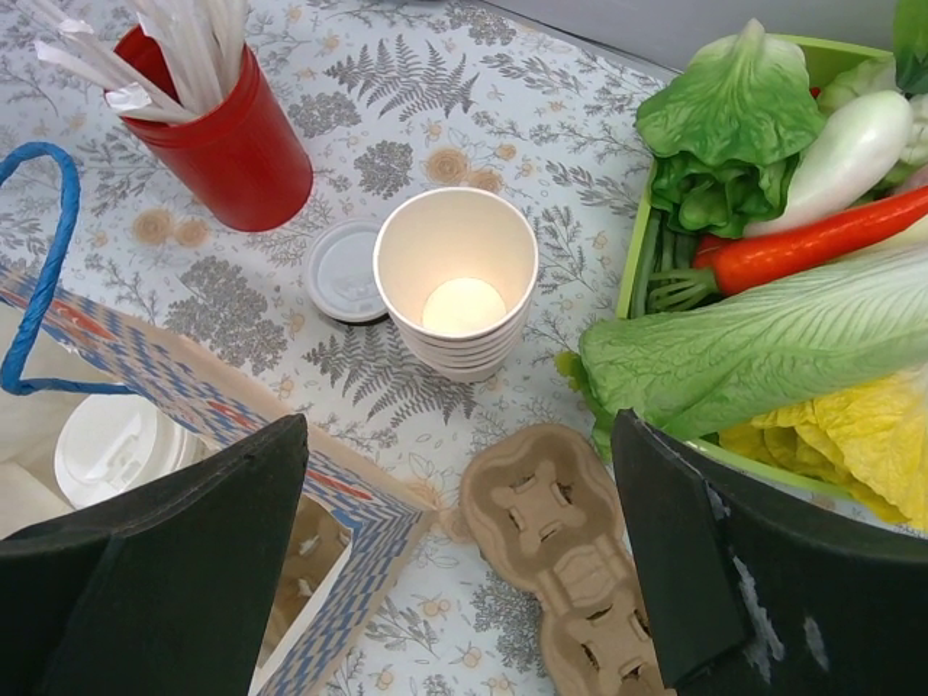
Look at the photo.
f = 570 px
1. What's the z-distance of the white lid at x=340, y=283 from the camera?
486 mm
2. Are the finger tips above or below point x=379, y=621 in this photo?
above
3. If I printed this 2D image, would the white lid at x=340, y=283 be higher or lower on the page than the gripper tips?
higher
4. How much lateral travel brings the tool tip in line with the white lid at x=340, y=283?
left: 106 mm
